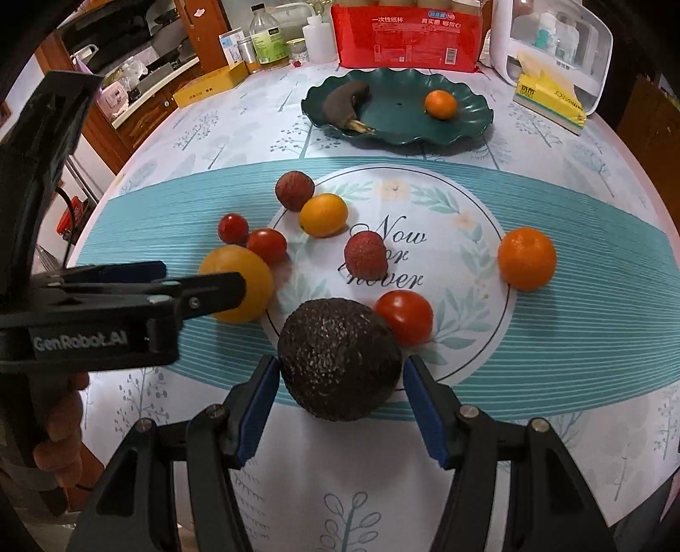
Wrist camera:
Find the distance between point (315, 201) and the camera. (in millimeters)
around 178 mm
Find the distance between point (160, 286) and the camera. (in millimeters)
around 80 mm
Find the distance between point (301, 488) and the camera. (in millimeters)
around 127 mm
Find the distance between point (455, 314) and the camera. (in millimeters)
around 160 mm
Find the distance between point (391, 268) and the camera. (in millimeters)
around 180 mm
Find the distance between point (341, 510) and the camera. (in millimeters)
around 118 mm
